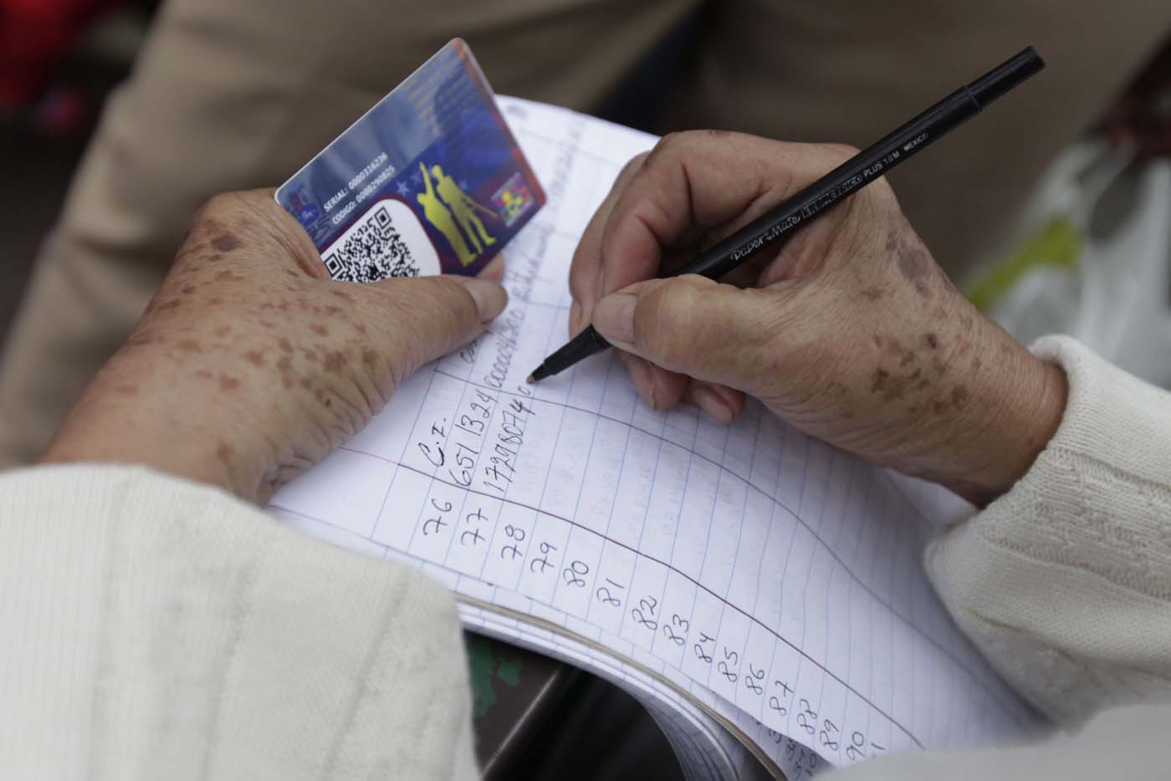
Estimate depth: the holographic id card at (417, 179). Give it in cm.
It's roughly 35.8 cm from the lens.
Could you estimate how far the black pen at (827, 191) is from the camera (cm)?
34.0 cm or so.
